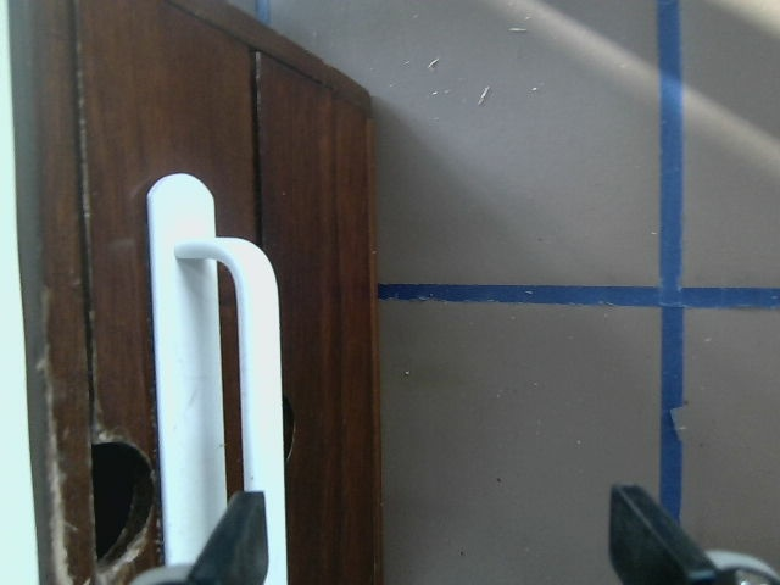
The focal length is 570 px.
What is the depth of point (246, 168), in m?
0.23
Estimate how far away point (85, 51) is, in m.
0.16
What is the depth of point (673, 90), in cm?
27.1
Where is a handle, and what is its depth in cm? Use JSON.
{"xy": [185, 249], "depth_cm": 18.3}
